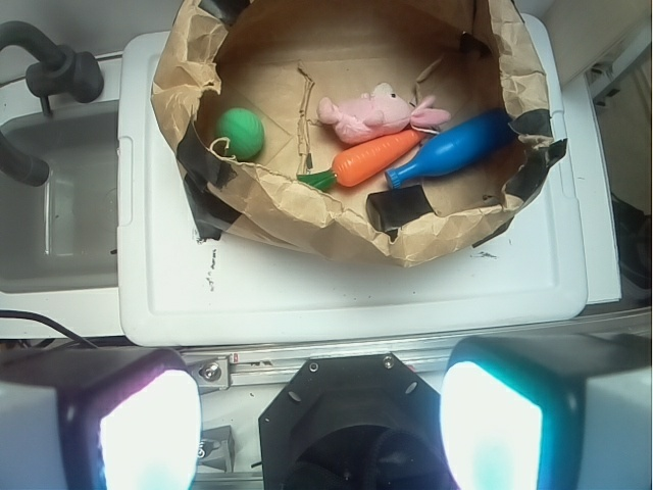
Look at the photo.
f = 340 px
how about the white lid at (x=337, y=286), is it farther than 15 centimetres from the camera Answer: yes
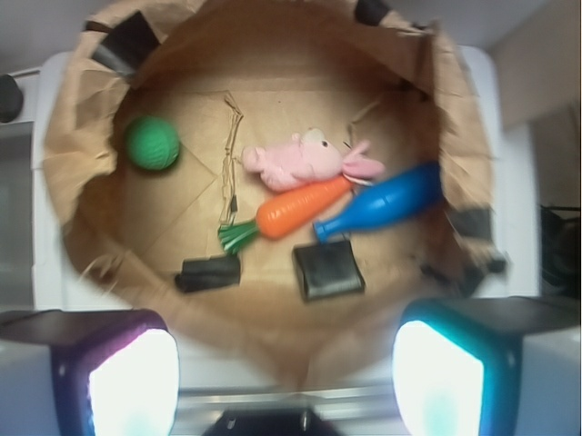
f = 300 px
how about point (x=538, y=74), is it farther than 10 centimetres from the camera Answer: yes
